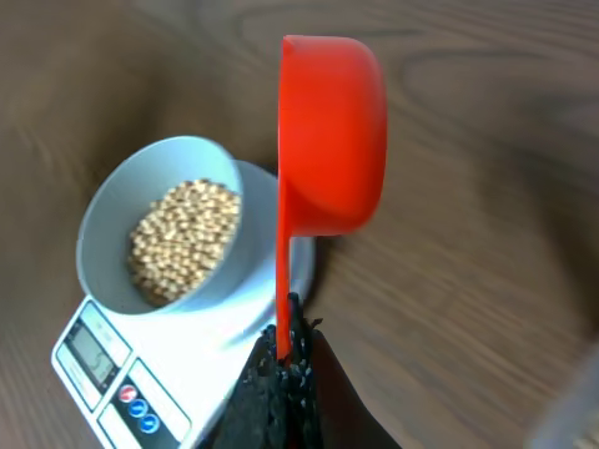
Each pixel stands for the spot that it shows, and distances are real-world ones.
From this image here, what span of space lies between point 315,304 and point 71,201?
293mm

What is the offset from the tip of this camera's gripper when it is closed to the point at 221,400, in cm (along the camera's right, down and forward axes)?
(-4.3, 7.5, 15.4)

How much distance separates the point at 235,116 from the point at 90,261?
19.0 centimetres

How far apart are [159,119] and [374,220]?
0.261m

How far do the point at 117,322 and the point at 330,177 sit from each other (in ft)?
0.841

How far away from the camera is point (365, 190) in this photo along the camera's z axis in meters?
0.107

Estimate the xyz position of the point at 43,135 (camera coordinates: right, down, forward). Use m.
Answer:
(-0.317, -0.110, 0.481)

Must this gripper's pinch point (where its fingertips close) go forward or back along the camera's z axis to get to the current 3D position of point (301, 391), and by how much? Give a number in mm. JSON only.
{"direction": "back", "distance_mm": 23}

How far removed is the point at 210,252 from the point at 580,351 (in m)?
0.215

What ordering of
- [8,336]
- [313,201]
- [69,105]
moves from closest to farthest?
1. [313,201]
2. [8,336]
3. [69,105]

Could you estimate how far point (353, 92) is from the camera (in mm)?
106

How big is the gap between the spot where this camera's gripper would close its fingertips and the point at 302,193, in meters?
0.044

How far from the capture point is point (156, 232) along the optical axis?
0.920 ft

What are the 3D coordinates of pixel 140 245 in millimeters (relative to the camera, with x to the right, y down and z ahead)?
(-112, 14, 279)

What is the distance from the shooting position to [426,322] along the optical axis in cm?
24.8

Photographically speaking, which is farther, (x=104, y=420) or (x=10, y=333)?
(x=10, y=333)

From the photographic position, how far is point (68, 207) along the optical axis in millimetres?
409

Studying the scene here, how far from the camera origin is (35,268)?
0.388 meters

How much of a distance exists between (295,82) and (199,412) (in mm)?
221

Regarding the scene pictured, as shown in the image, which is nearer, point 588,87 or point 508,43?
point 588,87

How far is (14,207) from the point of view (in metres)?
0.442

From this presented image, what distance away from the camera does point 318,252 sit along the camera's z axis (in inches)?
11.45

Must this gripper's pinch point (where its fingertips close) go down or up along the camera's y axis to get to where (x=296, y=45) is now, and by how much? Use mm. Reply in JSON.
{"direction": "up", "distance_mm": 84}

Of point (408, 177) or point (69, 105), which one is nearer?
point (408, 177)

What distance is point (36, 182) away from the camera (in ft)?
1.462

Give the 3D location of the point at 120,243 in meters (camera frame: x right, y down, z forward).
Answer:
(-0.126, 0.014, 0.279)

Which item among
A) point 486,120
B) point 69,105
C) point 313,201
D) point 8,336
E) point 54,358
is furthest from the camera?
point 69,105
